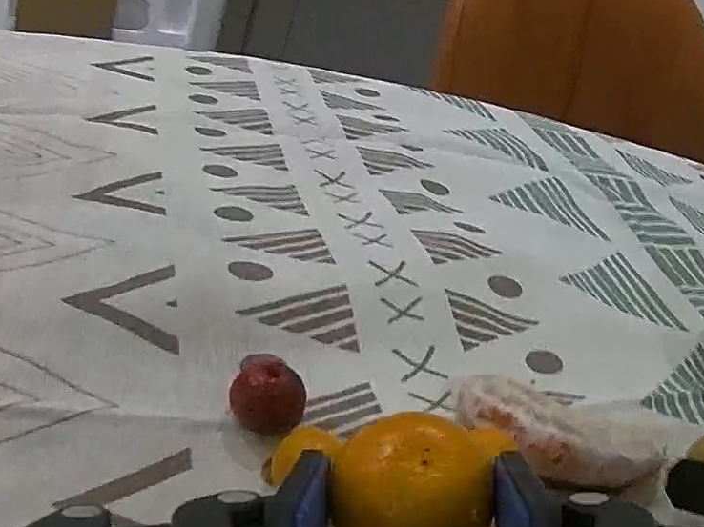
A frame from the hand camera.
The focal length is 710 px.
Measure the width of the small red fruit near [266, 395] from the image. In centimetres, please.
2.6 cm.
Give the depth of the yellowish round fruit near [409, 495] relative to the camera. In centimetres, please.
13.1 cm.
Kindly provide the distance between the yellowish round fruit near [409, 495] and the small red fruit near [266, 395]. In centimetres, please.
10.3 cm.
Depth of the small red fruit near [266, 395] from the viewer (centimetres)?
22.4 cm.
